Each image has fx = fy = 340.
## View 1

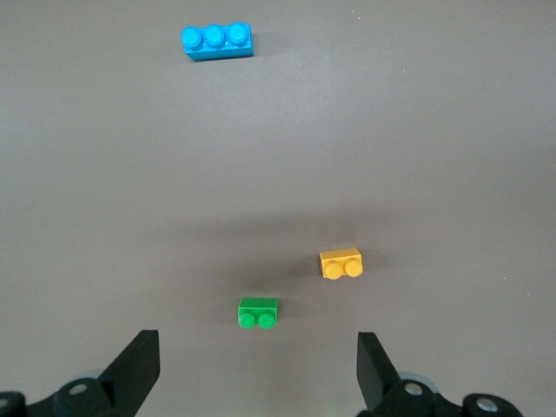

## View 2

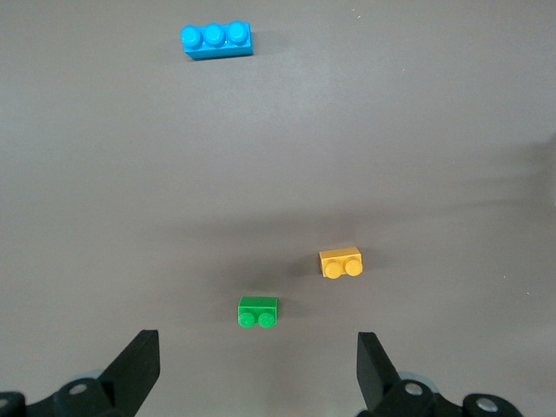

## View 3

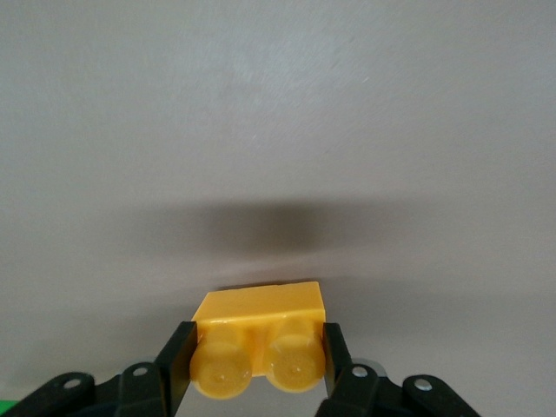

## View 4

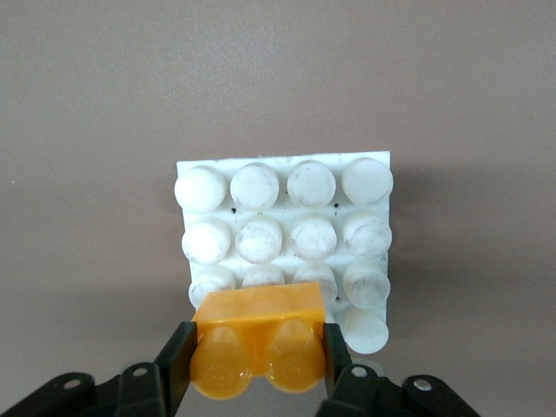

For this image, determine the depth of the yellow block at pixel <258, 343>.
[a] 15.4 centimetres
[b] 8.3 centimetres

[a]

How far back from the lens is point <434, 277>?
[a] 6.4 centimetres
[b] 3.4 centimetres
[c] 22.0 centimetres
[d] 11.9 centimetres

[c]

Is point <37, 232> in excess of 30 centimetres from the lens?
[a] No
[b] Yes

[a]

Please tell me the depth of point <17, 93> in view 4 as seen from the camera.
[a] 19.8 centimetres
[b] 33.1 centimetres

[a]

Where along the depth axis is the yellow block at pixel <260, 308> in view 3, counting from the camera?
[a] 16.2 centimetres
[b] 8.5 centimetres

[a]

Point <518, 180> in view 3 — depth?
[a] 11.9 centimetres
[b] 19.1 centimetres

[b]

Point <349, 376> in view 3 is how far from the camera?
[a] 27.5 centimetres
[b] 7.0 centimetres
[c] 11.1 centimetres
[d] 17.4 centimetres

[c]

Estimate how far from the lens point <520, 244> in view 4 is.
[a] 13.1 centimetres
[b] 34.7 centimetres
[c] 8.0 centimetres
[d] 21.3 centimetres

[d]

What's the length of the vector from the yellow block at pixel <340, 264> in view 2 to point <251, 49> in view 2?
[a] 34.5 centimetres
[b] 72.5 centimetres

[a]

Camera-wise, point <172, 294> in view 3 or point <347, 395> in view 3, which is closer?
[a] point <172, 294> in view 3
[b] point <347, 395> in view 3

[b]

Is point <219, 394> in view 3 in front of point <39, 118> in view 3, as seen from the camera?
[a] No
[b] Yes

[b]

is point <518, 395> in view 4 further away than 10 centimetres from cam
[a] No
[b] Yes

[b]

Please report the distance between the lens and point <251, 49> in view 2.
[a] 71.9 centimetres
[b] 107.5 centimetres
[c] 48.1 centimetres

[c]

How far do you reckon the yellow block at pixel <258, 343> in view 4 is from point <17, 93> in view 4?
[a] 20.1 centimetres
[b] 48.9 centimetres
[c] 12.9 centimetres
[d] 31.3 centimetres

[a]

